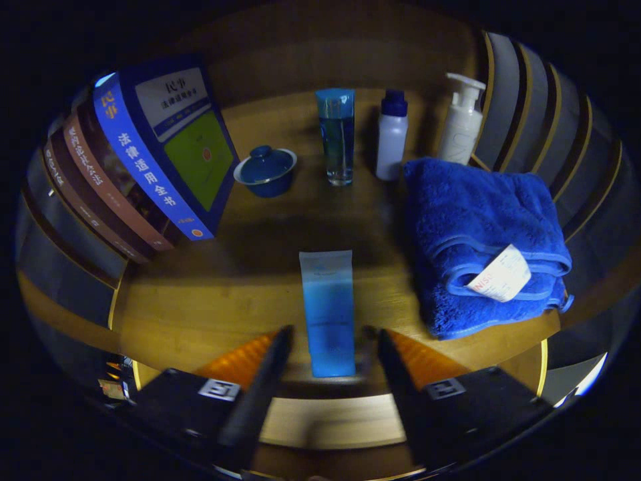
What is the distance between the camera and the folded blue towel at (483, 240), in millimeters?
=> 119 mm
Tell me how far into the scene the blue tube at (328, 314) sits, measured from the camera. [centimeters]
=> 17.3 cm
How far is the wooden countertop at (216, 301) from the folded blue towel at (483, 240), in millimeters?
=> 238 mm
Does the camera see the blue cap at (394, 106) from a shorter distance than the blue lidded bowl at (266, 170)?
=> yes
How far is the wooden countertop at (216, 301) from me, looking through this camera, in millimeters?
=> 192 mm
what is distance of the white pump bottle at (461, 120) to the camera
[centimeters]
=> 16.8 cm
